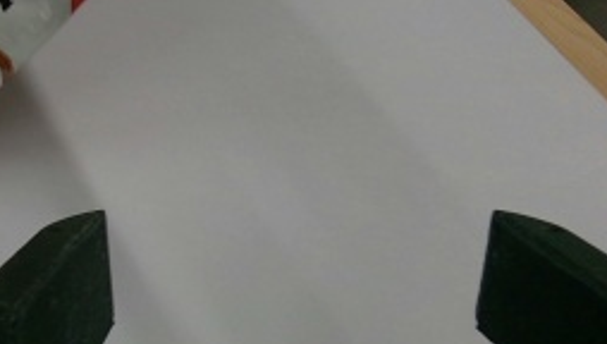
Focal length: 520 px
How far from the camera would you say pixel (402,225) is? It's roughly 26.6cm from the lens.
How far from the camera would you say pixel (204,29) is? It's roughly 29.4cm from the lens.
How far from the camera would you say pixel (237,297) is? It's roughly 22.0cm from the lens.
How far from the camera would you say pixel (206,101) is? It's roughly 26.9cm from the lens.
